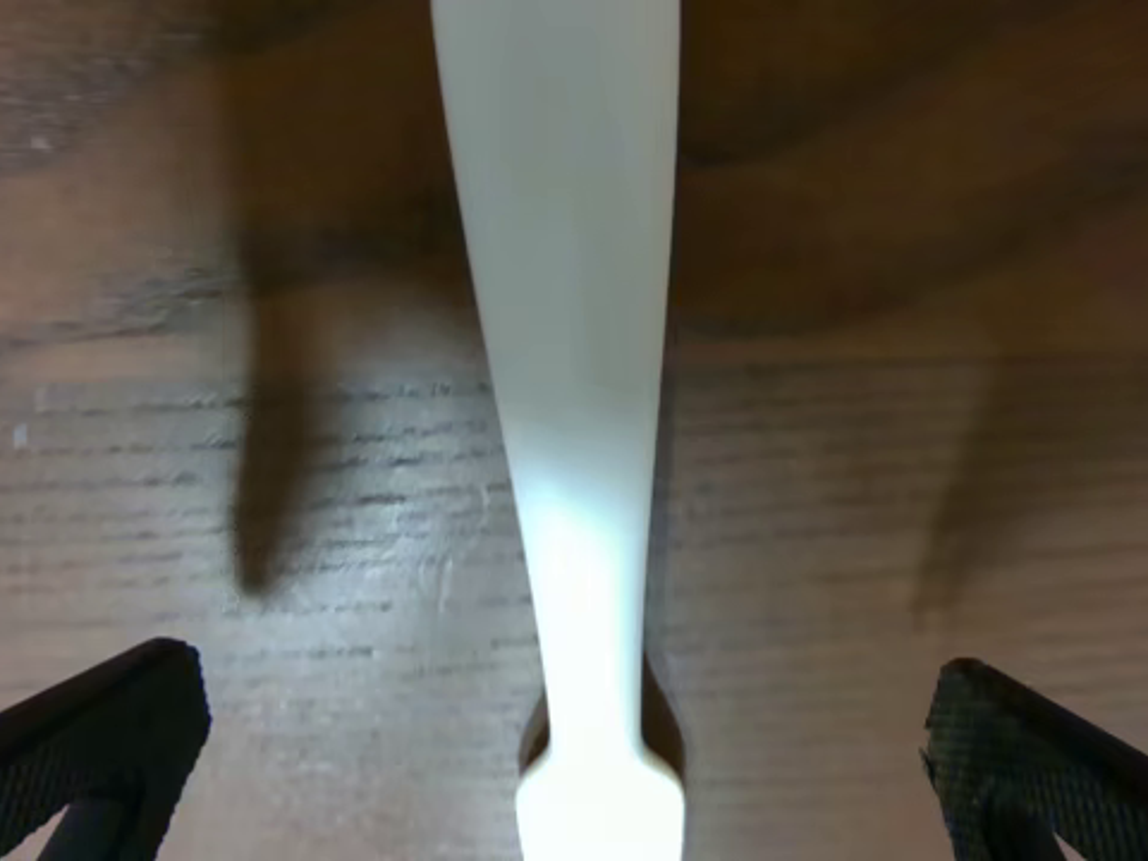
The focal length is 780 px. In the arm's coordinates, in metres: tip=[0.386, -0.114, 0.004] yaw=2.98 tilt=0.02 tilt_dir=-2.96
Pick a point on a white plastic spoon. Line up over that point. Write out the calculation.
White plastic spoon: at (558, 68)
Spot straight below the gripper: (557, 651)
Error right in the image: about -0.001 m
Error up in the image: about 0.072 m
Image right, in the arm's axes = (cos(yaw), sin(yaw)) = (cos(2.98), sin(2.98)) = (-0.987, 0.161)
Image up, in the arm's axes = (-sin(yaw), cos(yaw)) = (-0.161, -0.987)
Move = error right * image right + error up * image up = -0.001 * (-0.987, 0.161) + 0.072 * (-0.161, -0.987) = (-0.011, -0.071) m
New position = tip + move = (0.386, -0.114) + (-0.011, -0.071) = (0.375, -0.185) m
Distance to move = sqrt((-0.011)^2 + (-0.071)^2) = 0.072 m
Lined up to begin with (within 0.02 m)? 0.072 >= 0.02, so no
